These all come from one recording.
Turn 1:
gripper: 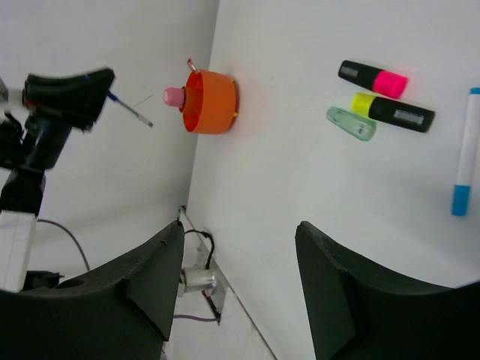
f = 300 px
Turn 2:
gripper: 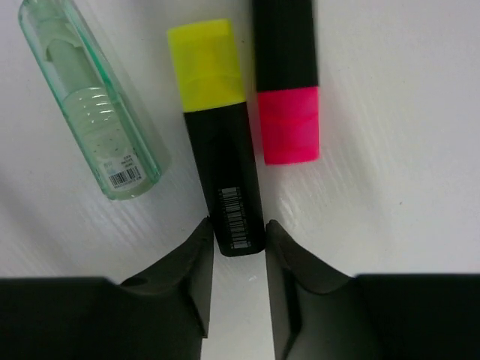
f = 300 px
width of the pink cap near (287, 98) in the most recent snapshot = 26 millimetres.
